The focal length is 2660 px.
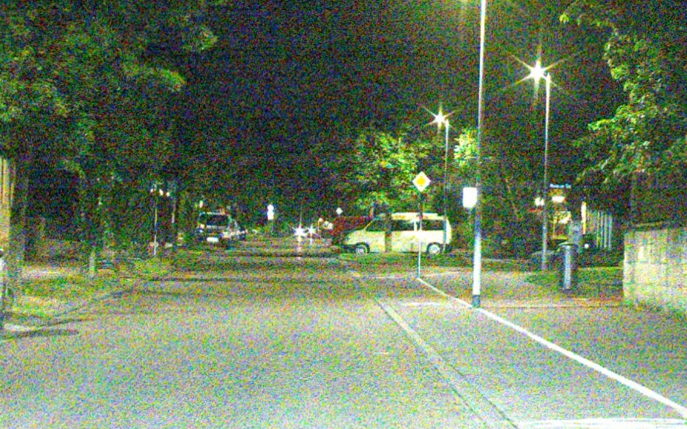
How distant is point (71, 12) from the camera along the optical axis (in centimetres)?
4615

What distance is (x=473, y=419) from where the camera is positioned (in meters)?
20.4

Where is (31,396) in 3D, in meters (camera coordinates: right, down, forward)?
(-2.59, 1.50, 22.04)

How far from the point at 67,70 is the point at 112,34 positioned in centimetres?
113

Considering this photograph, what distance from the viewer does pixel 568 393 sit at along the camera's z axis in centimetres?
2303

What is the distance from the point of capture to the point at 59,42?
43701mm

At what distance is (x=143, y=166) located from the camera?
71.5 meters

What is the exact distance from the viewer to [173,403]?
70.9 feet

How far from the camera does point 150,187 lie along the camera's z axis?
7147 centimetres

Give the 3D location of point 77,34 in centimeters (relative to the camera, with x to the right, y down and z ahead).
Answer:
(-440, -296, 4403)

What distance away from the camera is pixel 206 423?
64.9 ft

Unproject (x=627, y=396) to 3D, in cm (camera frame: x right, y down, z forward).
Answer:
(242, 153, 2260)

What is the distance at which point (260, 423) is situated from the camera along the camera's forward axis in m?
19.9
